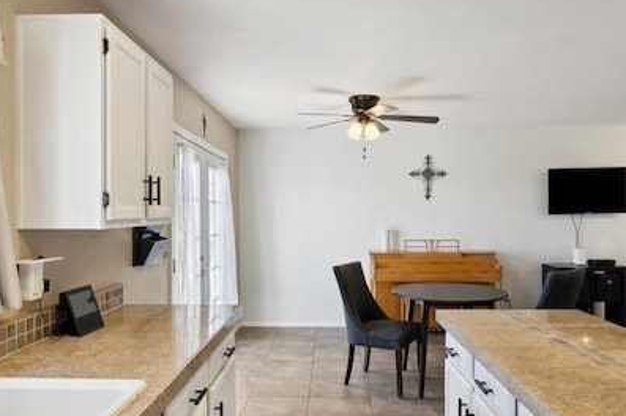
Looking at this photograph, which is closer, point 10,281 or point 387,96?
point 10,281

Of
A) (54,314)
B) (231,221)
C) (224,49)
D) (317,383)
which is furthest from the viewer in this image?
(231,221)

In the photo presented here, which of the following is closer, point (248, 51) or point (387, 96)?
point (248, 51)

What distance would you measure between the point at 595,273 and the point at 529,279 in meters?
0.69

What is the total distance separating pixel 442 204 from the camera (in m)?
5.40

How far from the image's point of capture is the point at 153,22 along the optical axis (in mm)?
2554

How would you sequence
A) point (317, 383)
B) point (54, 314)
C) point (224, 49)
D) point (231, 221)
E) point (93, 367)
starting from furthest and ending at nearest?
point (231, 221) → point (317, 383) → point (224, 49) → point (54, 314) → point (93, 367)

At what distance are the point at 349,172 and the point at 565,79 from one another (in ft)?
8.25

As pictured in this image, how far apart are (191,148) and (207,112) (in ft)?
1.99

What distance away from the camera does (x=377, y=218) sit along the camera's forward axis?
5440mm

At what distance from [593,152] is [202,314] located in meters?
5.11

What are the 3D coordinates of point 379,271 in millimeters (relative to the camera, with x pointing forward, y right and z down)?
(4889, 726, 706)

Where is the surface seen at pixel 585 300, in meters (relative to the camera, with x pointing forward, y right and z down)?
(4.86, 3.00, 1.02)

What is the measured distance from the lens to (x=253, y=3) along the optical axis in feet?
7.66

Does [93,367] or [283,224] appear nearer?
[93,367]

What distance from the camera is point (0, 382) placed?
4.13ft

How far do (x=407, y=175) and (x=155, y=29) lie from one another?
3.50 metres

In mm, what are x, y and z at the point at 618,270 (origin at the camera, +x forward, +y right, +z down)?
(4897, 3382, 697)

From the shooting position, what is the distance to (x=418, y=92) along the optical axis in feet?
12.7

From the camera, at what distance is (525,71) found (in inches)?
133

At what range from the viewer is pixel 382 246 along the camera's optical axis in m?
5.37

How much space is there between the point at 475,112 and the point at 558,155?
152 centimetres

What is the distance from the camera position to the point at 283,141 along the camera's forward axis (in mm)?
5522
